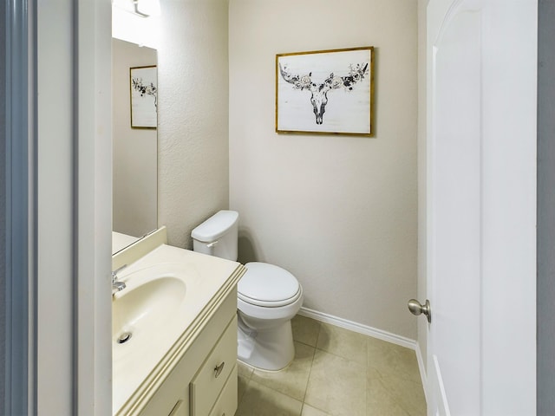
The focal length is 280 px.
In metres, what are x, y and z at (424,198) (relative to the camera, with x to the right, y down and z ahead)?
(0.75, -0.05, 1.45)

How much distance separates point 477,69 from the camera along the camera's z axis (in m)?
0.48

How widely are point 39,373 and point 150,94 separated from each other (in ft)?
4.33

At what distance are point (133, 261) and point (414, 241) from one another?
1.58 m

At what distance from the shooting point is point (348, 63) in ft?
5.69

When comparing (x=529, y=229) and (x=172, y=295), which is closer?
(x=529, y=229)

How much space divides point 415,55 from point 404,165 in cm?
62

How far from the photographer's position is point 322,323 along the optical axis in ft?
6.82

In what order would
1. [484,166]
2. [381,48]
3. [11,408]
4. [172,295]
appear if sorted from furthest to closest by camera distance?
[381,48]
[172,295]
[484,166]
[11,408]

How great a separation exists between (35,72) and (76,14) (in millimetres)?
87

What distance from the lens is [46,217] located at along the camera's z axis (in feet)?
1.05

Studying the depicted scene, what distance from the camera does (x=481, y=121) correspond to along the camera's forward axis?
0.47 meters

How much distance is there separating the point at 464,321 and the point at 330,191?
4.57ft

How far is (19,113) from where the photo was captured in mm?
301

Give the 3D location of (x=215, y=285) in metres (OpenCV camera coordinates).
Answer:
(-0.23, 0.29, 1.07)

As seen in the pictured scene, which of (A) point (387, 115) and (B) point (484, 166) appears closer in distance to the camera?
(B) point (484, 166)

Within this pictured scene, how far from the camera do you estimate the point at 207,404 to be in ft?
3.25

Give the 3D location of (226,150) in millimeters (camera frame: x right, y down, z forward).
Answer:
(-382, -435, 2133)

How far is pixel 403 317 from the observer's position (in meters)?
1.84

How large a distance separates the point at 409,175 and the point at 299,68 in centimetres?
98

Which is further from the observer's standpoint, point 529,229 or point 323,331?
point 323,331

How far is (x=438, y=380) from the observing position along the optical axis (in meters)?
0.77

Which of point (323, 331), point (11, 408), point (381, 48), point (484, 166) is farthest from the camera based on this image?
point (323, 331)
